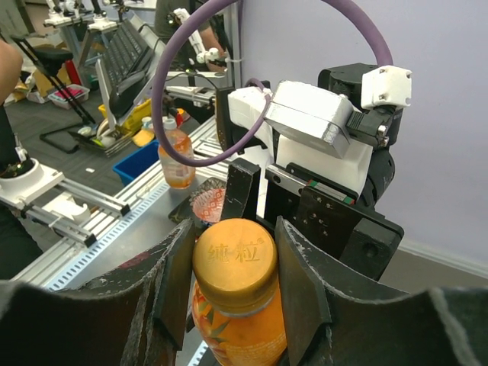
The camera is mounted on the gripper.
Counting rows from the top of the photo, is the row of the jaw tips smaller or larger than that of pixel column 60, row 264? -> The row number is smaller for the jaw tips.
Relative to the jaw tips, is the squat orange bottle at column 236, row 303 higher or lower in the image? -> The squat orange bottle at column 236, row 303 is lower in the image.
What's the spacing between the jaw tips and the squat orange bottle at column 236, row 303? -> 3.7 cm from the fingertips.
